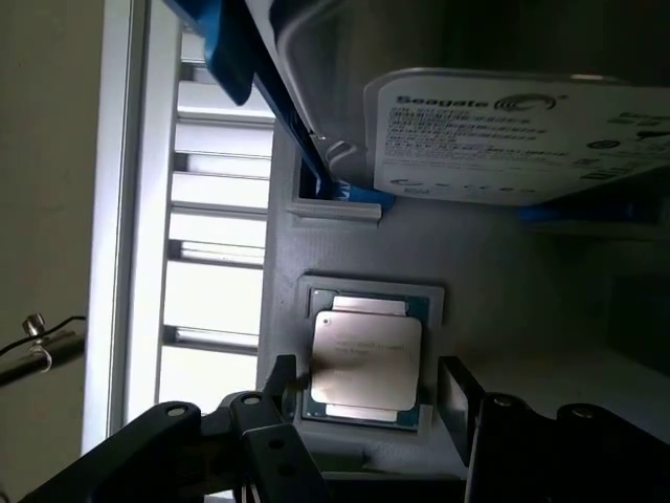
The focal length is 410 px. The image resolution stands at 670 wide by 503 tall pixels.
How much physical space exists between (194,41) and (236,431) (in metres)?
0.167

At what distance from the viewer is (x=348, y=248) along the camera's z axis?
17.3 cm

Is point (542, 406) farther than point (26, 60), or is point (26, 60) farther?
point (26, 60)

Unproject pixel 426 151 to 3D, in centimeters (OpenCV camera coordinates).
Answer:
(2.0, -2.3, 8.9)

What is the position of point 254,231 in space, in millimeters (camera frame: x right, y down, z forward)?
(-35, -11, 184)

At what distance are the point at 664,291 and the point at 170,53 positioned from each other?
0.222 metres

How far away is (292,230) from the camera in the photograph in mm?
175

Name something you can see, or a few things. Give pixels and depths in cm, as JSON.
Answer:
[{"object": "cpu", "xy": [367, 352], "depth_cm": 16.1}, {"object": "Seagate hard drive", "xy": [513, 136], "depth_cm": 7.3}]

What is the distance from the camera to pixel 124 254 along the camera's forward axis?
190mm

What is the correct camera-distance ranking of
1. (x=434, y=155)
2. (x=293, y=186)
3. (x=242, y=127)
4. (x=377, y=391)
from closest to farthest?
(x=434, y=155) < (x=293, y=186) < (x=377, y=391) < (x=242, y=127)

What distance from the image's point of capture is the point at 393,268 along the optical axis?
0.566 ft

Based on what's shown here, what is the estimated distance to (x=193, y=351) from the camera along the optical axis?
0.626ft

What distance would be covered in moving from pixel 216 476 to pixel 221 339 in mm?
98

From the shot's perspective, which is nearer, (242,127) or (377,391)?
(377,391)

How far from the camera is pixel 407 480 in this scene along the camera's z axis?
77 millimetres

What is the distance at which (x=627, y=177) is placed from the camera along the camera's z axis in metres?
0.096

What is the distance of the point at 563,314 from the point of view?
0.168m

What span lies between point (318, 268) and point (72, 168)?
1.218 m
